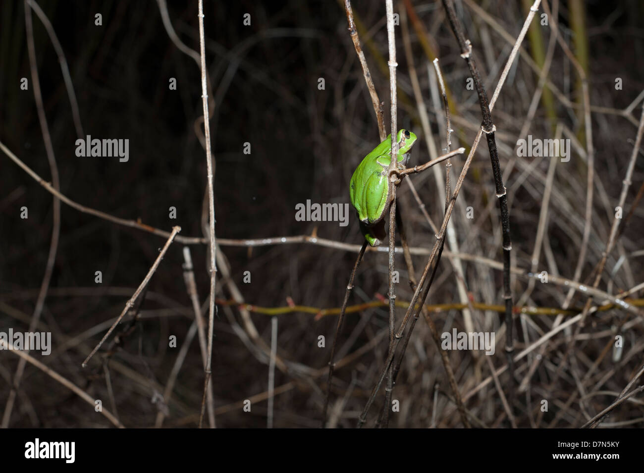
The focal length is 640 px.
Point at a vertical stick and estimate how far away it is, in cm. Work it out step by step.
Position in the image: (272, 372)
Opposite edges: (270, 428), (274, 316)
Apparent span = √((274 − 270)² + (428 − 316)²) = 112 px
Actual span ≈ 4.8 cm
Distance = focal length × actual span ÷ apparent span = 640 × 4.8 ÷ 112 = 27.4 cm
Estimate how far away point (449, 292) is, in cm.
35.2
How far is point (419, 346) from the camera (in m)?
0.337
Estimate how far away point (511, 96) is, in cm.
38.7
